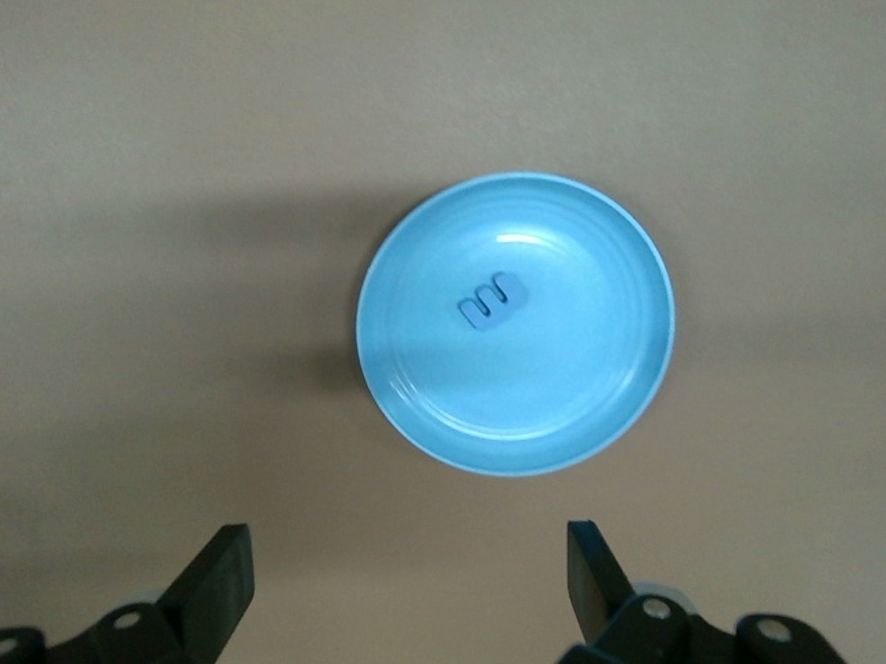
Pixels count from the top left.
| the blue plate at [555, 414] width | 19.5cm |
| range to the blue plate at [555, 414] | 36.4cm |
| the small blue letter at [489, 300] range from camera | 33.9cm |
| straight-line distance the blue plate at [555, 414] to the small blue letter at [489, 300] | 9.3cm |
